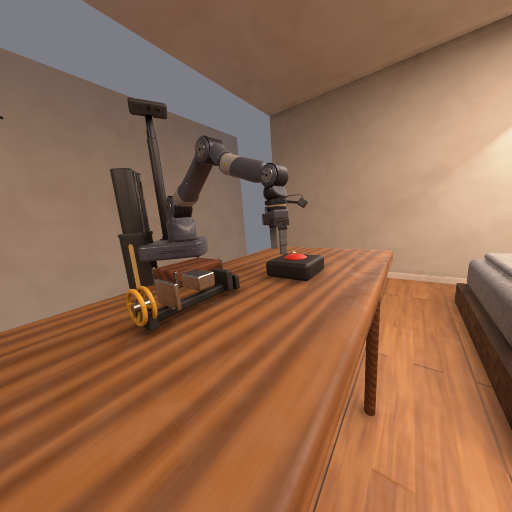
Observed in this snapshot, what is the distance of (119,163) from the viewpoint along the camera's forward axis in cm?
267.3

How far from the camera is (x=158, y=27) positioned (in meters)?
1.770

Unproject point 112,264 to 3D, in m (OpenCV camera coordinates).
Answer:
(-1.887, 0.112, 2.674)

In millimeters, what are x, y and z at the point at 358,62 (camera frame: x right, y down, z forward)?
(1202, -2269, 2384)

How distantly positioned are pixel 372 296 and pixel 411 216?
113.87 inches

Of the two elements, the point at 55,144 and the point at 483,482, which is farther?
the point at 55,144

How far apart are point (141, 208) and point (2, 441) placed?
97.7 centimetres

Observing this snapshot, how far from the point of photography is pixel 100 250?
256.1 centimetres

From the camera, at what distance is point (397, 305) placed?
209.1cm

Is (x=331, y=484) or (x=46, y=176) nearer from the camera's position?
(x=331, y=484)

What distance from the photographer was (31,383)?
260 mm

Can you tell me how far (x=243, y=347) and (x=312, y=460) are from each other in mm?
153

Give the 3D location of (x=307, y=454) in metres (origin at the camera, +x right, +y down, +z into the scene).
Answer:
(0.041, 0.159, 0.163)

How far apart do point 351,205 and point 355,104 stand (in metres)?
1.334

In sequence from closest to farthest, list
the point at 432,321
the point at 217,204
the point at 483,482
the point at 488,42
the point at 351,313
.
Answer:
1. the point at 351,313
2. the point at 483,482
3. the point at 432,321
4. the point at 488,42
5. the point at 217,204

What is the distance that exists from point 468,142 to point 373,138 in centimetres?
96.0

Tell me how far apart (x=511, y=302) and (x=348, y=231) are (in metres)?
2.125

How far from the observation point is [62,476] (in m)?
0.159

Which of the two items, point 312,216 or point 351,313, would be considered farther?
point 312,216

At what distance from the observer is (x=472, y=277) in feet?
5.783

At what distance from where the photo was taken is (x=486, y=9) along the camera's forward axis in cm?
183.9

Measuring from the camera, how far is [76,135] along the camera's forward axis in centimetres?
231.9

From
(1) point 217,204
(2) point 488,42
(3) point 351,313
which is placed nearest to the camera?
(3) point 351,313
